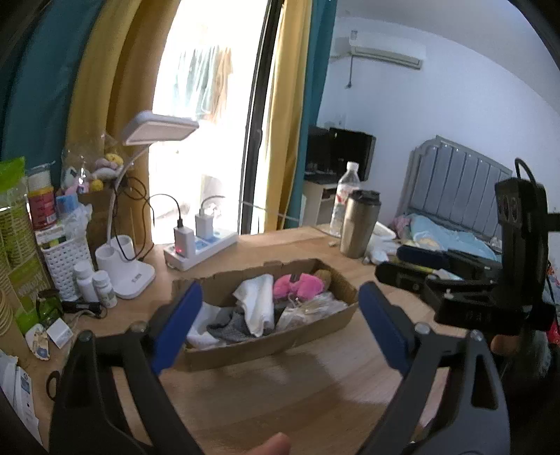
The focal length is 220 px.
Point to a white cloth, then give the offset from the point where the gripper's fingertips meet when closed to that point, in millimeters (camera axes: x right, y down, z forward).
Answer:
(257,303), offset (-28, 70, 148)

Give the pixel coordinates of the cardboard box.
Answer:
[315,331]

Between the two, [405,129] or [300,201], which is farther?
[405,129]

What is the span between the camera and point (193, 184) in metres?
1.878

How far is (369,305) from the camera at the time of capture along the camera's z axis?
0.100 meters

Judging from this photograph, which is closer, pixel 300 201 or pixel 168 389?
pixel 168 389

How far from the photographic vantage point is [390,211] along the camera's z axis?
6.929 ft

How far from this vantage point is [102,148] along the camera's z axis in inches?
13.40

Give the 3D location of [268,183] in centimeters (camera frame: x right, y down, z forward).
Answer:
(-4.9, -22.3, 110.4)

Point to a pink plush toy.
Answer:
(297,285)

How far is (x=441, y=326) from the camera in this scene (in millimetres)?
304

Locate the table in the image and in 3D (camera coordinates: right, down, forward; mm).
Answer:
(280, 392), at (3, 206, 208)

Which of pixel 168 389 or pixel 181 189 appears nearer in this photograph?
pixel 168 389

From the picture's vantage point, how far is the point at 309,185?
1412mm

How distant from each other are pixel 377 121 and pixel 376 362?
7.334ft

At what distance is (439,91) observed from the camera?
141.1 centimetres

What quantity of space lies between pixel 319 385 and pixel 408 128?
7.601ft

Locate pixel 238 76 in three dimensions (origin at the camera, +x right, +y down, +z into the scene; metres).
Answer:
(-0.317, -1.202, 1.394)

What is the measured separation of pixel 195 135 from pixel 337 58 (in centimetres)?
174.2

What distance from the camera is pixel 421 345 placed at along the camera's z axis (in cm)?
6.1

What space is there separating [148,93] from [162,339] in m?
0.562
